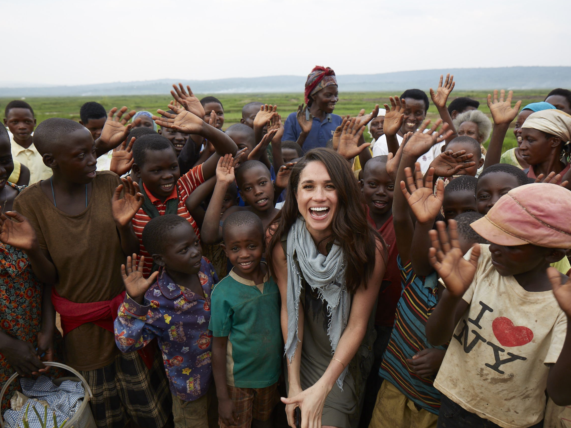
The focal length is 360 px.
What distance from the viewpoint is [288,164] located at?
12.3ft

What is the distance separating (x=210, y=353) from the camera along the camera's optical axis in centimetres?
275

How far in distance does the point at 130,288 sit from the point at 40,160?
396 centimetres

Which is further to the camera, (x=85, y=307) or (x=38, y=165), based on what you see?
(x=38, y=165)

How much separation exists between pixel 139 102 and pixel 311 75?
7717cm

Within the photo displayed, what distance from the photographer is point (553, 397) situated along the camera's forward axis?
1.66m

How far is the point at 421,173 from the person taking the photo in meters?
2.08

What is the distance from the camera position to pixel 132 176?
11.9 feet

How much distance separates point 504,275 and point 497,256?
0.12 meters

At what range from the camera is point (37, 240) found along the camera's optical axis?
2523 millimetres

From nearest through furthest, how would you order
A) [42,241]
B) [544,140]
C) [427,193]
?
[427,193]
[42,241]
[544,140]

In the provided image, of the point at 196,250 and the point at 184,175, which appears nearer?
the point at 196,250

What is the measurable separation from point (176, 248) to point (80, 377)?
3.67ft

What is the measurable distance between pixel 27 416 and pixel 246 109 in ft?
16.5

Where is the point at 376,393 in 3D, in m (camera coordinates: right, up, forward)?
(0.74, -1.46, 2.97)

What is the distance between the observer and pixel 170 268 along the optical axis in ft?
8.91

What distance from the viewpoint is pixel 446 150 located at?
9.21 feet

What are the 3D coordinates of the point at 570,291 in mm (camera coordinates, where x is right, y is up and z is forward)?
(1114, -304, 1442)

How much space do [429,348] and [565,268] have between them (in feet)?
3.51

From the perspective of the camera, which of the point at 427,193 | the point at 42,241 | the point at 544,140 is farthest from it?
the point at 544,140

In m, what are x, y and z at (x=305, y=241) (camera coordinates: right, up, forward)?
(0.13, -0.19, 2.46)

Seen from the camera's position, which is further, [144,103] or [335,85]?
[144,103]

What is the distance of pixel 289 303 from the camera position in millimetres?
2471
